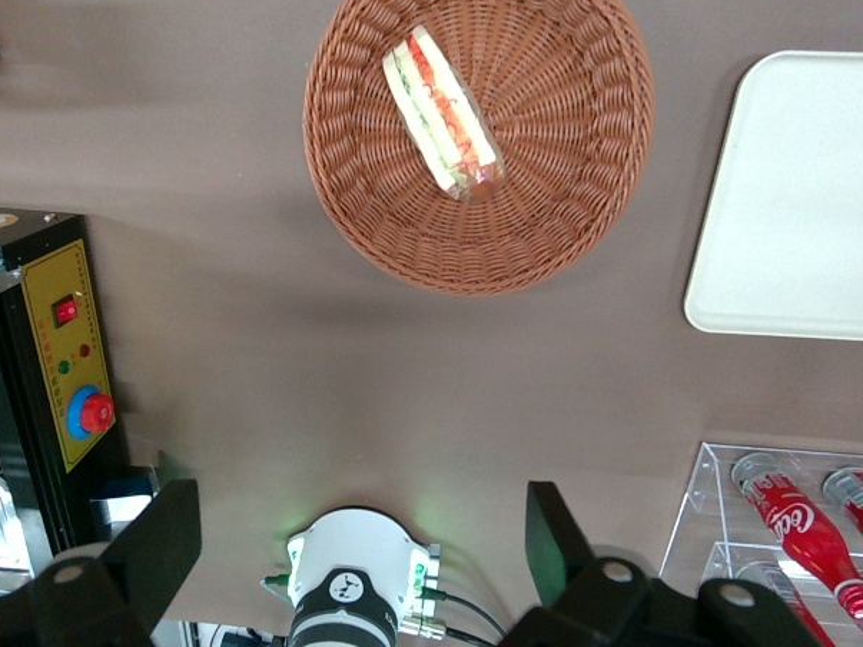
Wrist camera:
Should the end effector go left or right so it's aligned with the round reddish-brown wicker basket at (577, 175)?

Right.

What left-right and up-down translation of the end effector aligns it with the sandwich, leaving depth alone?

Right 0.040 metres / up 0.157 metres.

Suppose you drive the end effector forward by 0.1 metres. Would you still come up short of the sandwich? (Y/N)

Y.

